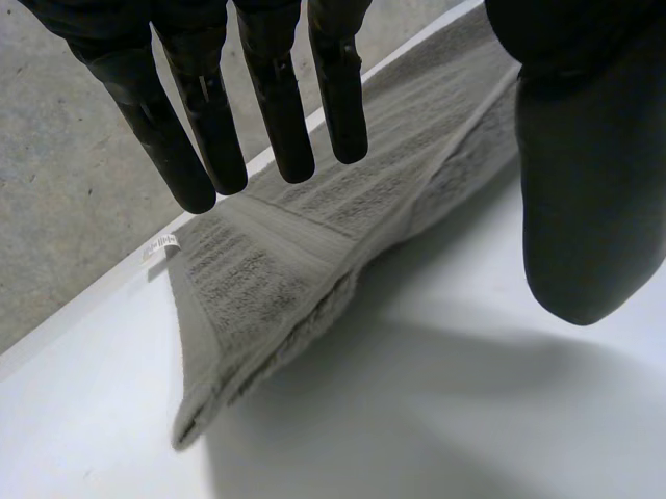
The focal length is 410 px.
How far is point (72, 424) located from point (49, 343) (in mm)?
212

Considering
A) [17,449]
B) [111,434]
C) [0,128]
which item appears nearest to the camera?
[111,434]

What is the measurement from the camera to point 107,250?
57.7 centimetres

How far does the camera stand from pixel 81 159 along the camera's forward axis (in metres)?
0.550

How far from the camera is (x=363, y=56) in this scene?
80.7 centimetres

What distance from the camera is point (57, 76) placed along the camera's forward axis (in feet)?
1.729

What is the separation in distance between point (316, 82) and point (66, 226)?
476 mm

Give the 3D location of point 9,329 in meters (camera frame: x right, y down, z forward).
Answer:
(-0.417, 0.098, 0.520)

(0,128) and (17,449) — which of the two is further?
(0,128)

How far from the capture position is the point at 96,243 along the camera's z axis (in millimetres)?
568

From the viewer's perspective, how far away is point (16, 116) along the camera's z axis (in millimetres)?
507

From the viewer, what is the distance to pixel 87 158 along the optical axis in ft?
1.817

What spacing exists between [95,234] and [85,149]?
0.383 ft

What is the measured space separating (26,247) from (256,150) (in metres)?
0.359

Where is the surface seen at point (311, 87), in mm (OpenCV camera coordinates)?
(-41, -303, 746)

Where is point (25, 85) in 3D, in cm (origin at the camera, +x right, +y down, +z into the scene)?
(-38.8, -21.1, 51.0)

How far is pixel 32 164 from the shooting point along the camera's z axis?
0.520 metres

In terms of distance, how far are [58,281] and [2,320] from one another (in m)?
0.077

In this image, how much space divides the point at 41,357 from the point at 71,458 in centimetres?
22.5

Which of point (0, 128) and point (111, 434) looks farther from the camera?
point (0, 128)

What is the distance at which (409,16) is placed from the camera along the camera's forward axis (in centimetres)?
87.2

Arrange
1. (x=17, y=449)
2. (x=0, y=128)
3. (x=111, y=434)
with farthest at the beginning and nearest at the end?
(x=0, y=128) → (x=17, y=449) → (x=111, y=434)
